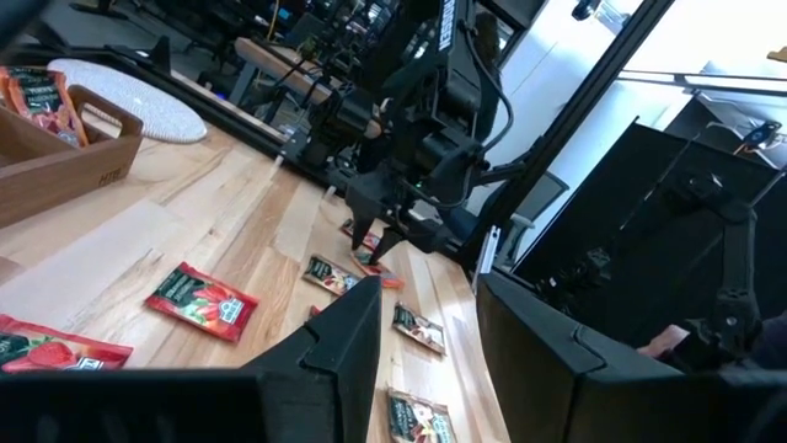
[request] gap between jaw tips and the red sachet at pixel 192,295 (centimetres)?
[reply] 28.3 centimetres
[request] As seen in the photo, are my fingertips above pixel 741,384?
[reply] yes
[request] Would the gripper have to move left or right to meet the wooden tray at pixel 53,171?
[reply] left
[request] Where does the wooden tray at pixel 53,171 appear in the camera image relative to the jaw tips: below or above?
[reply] above
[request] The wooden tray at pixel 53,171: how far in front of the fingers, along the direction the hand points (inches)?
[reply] 7.8 inches
